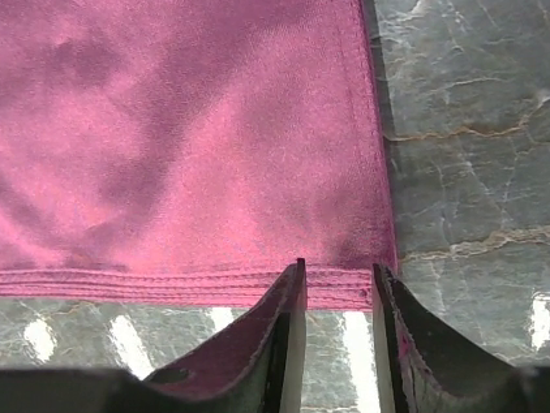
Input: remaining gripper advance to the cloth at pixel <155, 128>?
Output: 1.4 inches
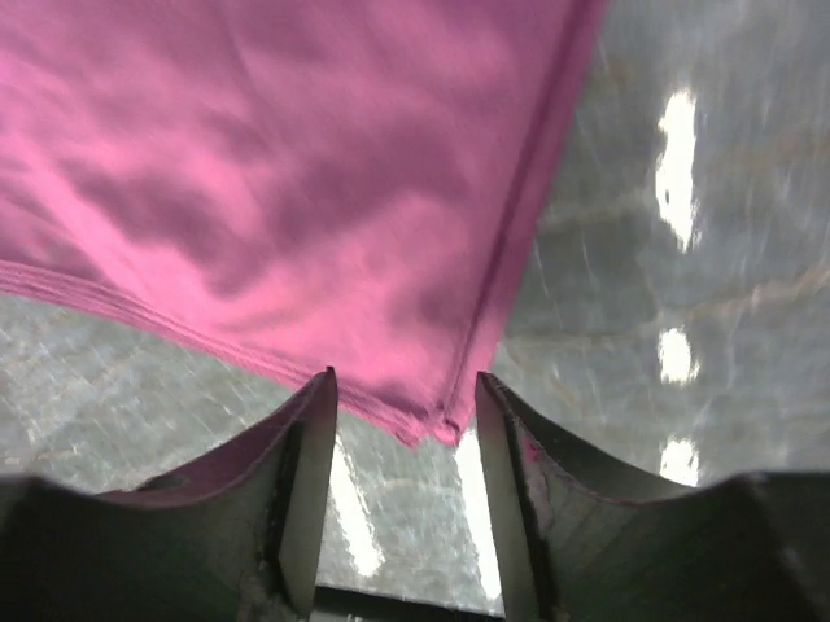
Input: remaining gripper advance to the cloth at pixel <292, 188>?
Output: 2.2 inches
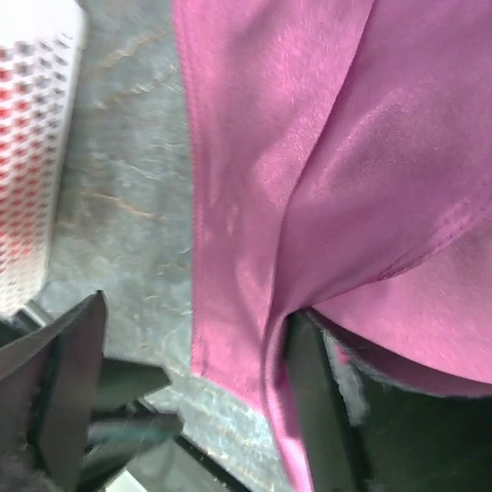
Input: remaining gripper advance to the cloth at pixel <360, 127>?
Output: 1.8 inches
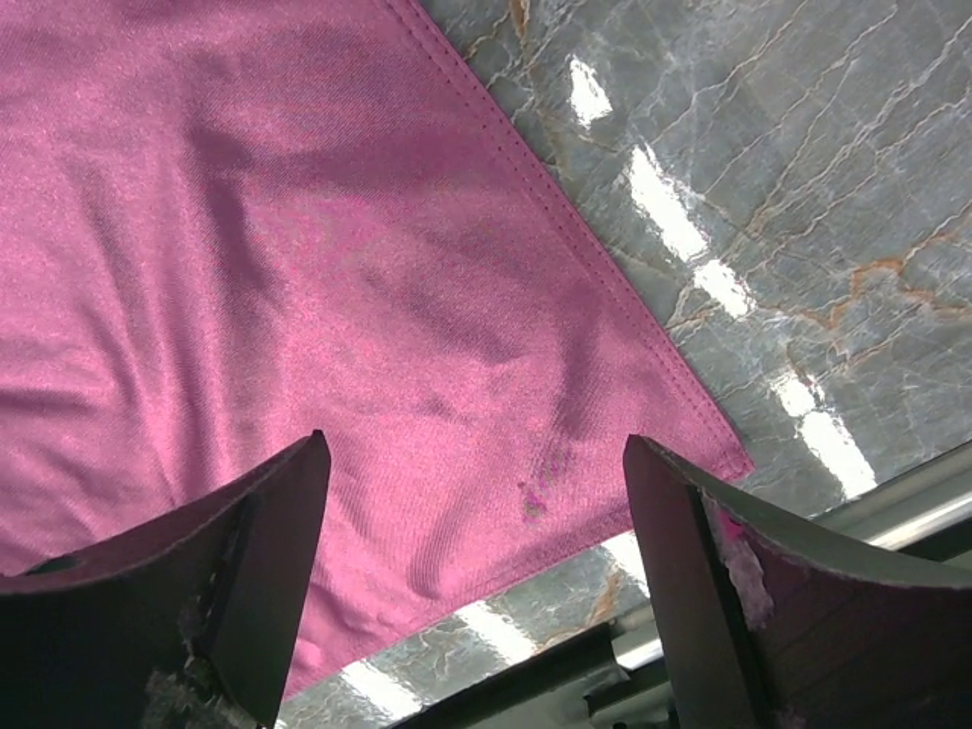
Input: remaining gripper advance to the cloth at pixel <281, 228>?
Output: 2.2 inches
